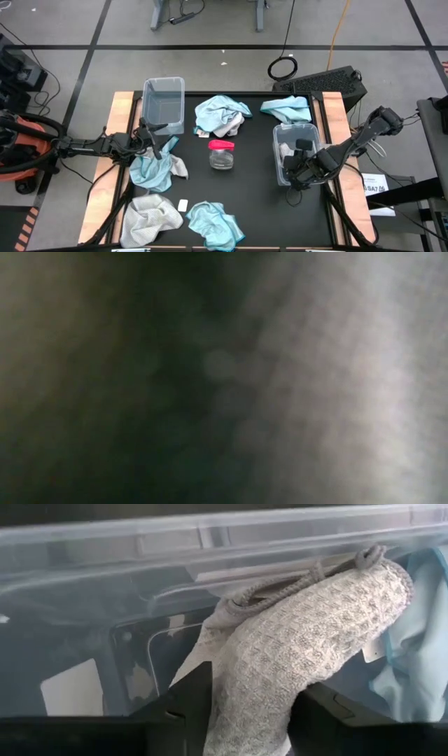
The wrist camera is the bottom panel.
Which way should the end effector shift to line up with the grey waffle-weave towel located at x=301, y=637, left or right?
Right, no doubt.
